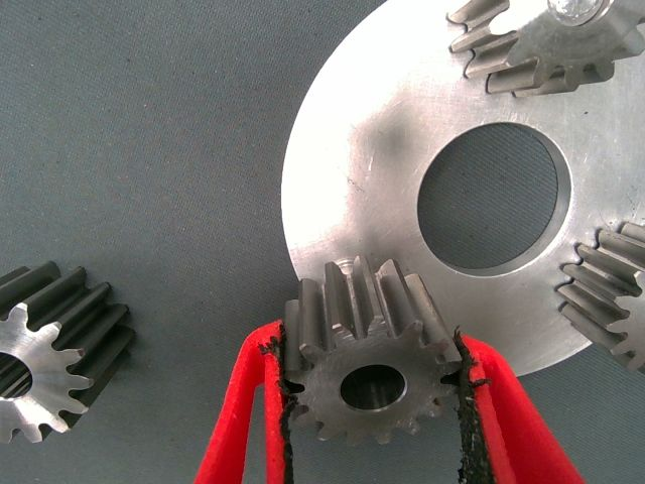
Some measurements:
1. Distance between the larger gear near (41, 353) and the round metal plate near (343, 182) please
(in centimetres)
about 10.3 cm
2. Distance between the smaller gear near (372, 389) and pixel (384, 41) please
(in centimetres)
about 9.6 cm
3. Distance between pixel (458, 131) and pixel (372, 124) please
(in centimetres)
about 2.7 cm
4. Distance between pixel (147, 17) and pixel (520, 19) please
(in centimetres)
about 10.2 cm
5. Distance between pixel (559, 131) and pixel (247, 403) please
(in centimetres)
about 12.2 cm
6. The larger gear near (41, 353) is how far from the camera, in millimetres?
about 113 mm
